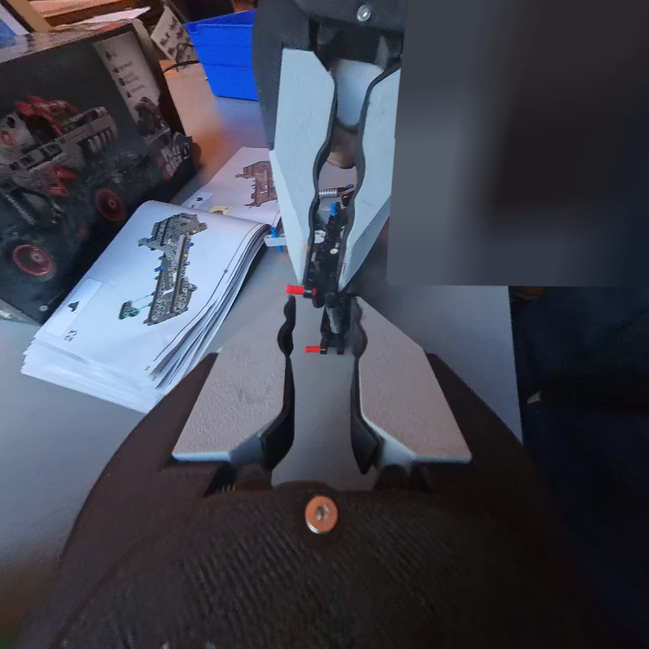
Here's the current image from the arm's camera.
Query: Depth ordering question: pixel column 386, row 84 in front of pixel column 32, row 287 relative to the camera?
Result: Yes.
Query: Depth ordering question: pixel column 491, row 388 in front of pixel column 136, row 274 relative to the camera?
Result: Yes.
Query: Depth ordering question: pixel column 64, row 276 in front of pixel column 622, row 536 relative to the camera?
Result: No.
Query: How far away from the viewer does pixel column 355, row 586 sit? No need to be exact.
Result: About 0.04 metres.
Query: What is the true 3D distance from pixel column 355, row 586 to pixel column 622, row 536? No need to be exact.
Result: About 0.24 metres.
